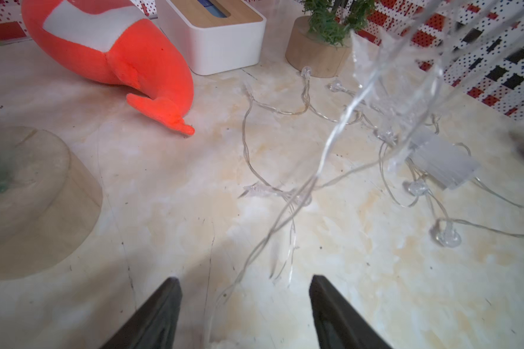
Determine the displacement, expressed in the gripper frame, that brings the fingertips to the orange plush toy near x=100, y=37. Use meters. Round it. 0.14 m left, then 0.11 m up, then 0.17 m forward.
What lateral offset do the fingertips have to make up to be aligned with the tan pot near x=309, y=52? Use meters. Round it. 0.11 m right.
In the gripper's camera frame: up or down to point at the tan pot near x=309, y=52? Up.
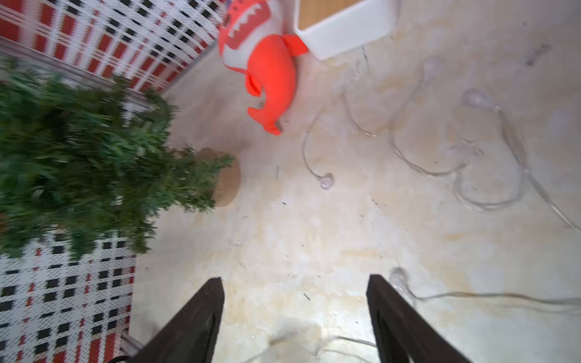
Determine the displacement, expressed in the gripper frame, that brings the fingertips to the orange shark-shaped plush toy near x=257, y=52. Use meters. Round it. 0.06 m left, then 0.11 m up, then 0.30 m forward.
